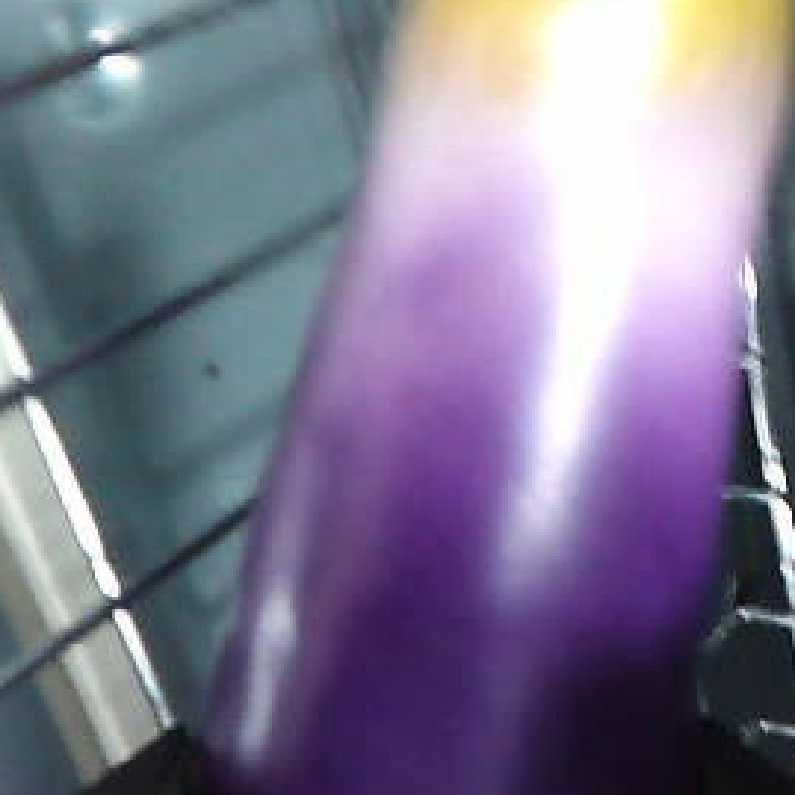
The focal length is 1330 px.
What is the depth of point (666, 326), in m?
0.100
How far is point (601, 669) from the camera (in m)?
0.099
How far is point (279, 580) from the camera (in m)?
0.102
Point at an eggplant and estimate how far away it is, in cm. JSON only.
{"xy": [492, 630], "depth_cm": 9.7}
